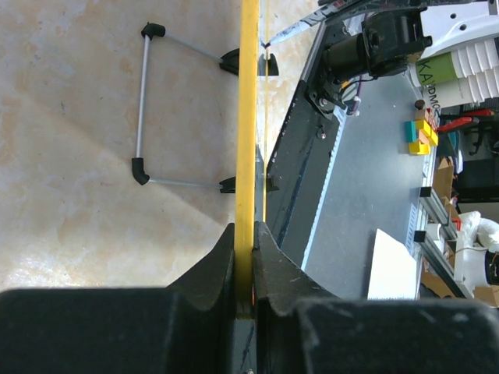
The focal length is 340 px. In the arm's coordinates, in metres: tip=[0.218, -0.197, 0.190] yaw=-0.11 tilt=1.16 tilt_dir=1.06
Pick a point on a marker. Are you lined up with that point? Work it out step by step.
Marker: at (316, 17)
Spot straight below the gripper: (98, 231)
Gap right in the picture ≈ 0.121 m
Gap up in the picture ≈ 0.182 m
Picture right, in the arm's axes = (cos(yaw), sin(yaw)) = (cos(-0.11), sin(-0.11)) = (0.994, -0.110)
Picture up, in the arm's axes = (-sin(yaw), cos(yaw)) = (0.110, 0.994)
Move = gap right × picture right + gap up × picture up = 0.121 × (0.994, -0.110) + 0.182 × (0.110, 0.994) = (0.140, 0.168) m
Goal = tip + move = (0.218, -0.197) + (0.140, 0.168) = (0.358, -0.029) m
Length of the move = √(0.140² + 0.168²) = 0.219 m
Lined up (within 0.02 m)? 0.219 ≥ 0.02, so no
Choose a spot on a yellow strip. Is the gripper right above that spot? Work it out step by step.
Yellow strip: at (245, 167)
Spot straight below the gripper: (98, 231)
Gap right in the picture ≈ -0.025 m, ignoring height (the point only appears right of the landing spot because of the viewpoint)
Gap up in the picture ≈ 0.021 m
Picture right, in the arm's axes = (cos(yaw), sin(yaw)) = (cos(-0.11), sin(-0.11)) = (0.994, -0.110)
Picture up, in the arm's axes = (-sin(yaw), cos(yaw)) = (0.110, 0.994)
Move = gap right × picture right + gap up × picture up = -0.025 × (0.994, -0.110) + 0.021 × (0.110, 0.994) = (-0.023, 0.024) m
Goal = tip + move = (0.218, -0.197) + (-0.023, 0.024) = (0.195, -0.173) m
Length of the move = √((-0.023)² + 0.024²) = 0.033 m
Lined up (within 0.02 m)? 0.033 ≥ 0.02, so no
